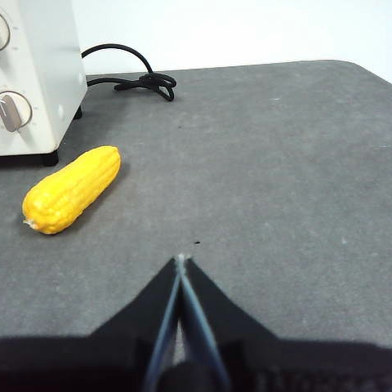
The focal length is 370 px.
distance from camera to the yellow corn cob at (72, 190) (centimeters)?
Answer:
approximately 32.3 centimeters
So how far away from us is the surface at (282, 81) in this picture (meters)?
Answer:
approximately 0.671 meters
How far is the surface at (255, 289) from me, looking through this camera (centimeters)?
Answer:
approximately 27.2 centimeters
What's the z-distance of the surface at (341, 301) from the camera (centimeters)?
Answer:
approximately 26.3 centimeters
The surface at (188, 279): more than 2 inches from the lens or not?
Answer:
yes
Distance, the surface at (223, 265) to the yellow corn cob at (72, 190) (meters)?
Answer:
approximately 0.147 meters
